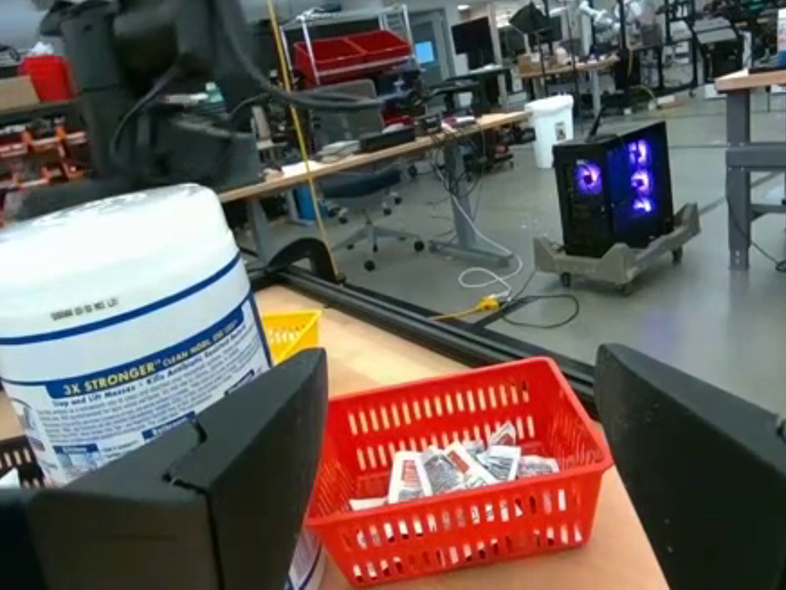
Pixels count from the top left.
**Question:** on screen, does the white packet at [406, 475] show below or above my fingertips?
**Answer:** Below

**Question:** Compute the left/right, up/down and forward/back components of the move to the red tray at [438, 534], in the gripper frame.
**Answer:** Right 0.8 cm; down 16.6 cm; forward 12.4 cm

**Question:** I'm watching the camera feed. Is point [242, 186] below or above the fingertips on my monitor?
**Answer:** Above

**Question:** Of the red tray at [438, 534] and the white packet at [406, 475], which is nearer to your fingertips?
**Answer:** The red tray

